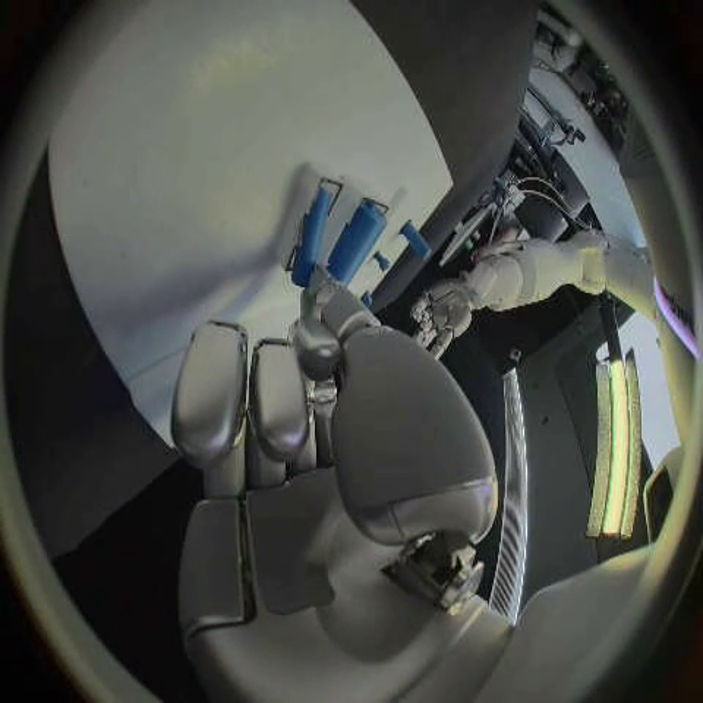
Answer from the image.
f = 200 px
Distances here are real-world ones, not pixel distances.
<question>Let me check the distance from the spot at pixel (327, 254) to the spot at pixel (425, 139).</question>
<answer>12.3 centimetres</answer>
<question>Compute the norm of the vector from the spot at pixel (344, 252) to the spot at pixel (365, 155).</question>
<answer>5.8 centimetres</answer>
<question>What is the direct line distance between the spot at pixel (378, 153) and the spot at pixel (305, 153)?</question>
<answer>6.2 centimetres</answer>
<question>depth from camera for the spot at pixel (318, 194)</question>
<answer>9.4 centimetres</answer>
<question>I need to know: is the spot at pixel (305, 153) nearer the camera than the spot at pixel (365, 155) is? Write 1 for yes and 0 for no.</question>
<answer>1</answer>
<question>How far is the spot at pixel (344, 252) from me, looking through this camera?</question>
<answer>14.0 centimetres</answer>
